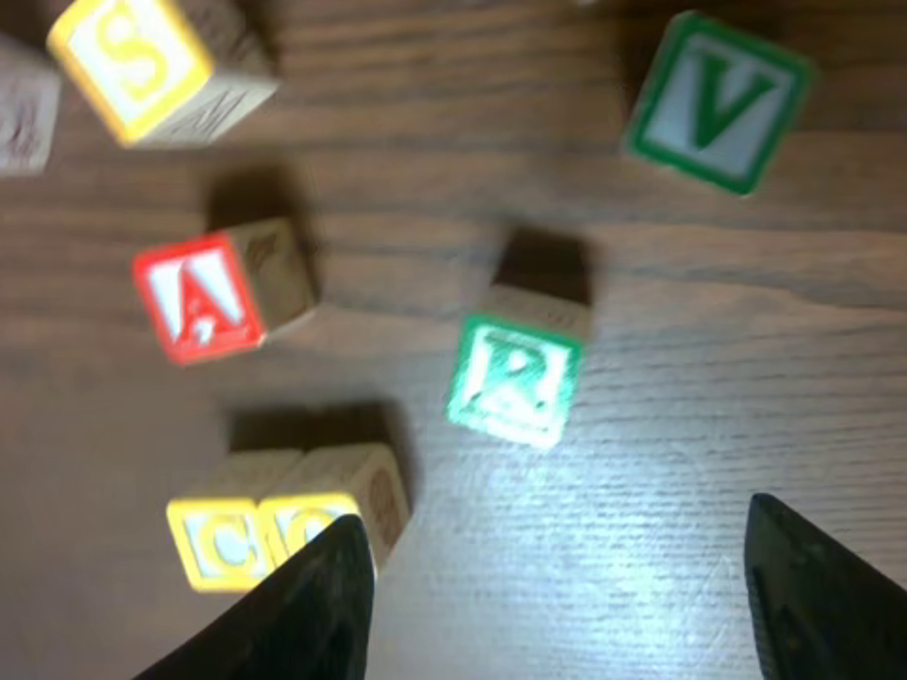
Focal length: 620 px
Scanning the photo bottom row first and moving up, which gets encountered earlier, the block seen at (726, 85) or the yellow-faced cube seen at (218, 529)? the yellow-faced cube
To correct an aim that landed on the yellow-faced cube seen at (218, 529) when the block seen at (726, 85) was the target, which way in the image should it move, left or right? right
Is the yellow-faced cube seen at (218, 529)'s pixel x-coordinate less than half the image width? yes
